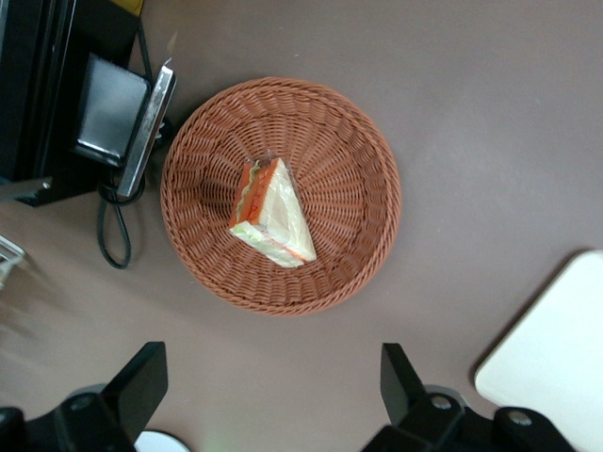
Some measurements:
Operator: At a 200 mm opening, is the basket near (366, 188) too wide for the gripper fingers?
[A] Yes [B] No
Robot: [A]
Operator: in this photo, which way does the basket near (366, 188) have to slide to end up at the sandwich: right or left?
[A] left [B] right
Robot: [A]
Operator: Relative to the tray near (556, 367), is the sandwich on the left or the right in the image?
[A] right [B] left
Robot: [B]
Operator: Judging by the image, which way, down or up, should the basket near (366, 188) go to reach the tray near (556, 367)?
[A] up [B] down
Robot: [B]
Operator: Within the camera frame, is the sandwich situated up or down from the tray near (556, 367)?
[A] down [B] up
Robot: [B]
